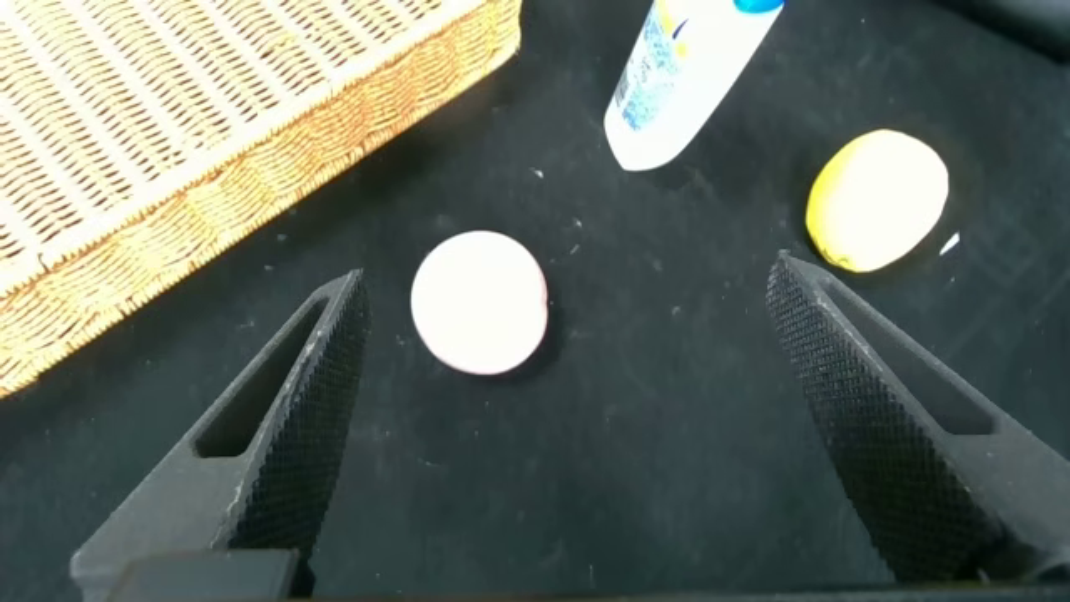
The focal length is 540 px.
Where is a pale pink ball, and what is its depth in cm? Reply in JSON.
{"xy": [480, 301], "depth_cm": 25.2}
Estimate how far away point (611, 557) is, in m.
0.258
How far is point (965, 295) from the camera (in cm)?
32.8
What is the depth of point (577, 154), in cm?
32.1
